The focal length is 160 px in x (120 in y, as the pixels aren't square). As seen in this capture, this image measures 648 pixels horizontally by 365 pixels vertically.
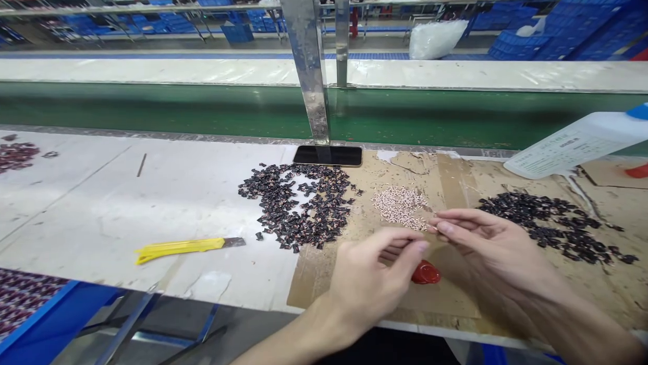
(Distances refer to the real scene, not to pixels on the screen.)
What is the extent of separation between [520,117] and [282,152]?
728 millimetres

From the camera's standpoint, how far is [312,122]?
0.340 metres

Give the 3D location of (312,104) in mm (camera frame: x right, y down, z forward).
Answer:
(-20, -191, 299)

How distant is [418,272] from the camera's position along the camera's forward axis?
0.210 meters

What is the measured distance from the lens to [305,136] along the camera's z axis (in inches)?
18.03

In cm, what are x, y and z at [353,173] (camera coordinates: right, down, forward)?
(6.8, -2.8, 35.6)

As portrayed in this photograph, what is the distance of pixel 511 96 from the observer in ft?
1.656

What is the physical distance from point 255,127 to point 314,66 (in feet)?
1.073

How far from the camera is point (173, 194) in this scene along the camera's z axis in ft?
1.227

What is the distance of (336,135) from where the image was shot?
45.5 cm

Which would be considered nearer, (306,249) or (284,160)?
(306,249)

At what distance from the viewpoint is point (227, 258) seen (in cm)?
28.1

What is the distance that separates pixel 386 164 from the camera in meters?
0.362

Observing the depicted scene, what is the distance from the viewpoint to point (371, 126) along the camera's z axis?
474 millimetres

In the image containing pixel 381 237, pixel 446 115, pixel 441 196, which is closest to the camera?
pixel 381 237

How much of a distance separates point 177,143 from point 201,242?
0.378 m

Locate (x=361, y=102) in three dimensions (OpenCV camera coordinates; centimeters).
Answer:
(13.3, -37.2, 55.6)

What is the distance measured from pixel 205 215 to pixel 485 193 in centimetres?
55.7

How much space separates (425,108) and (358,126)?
0.846ft

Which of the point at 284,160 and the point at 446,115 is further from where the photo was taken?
the point at 446,115

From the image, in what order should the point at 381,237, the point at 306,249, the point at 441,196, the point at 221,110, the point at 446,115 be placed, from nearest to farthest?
the point at 381,237 < the point at 306,249 < the point at 441,196 < the point at 446,115 < the point at 221,110

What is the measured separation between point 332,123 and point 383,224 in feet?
1.358

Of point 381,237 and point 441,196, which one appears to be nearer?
point 381,237
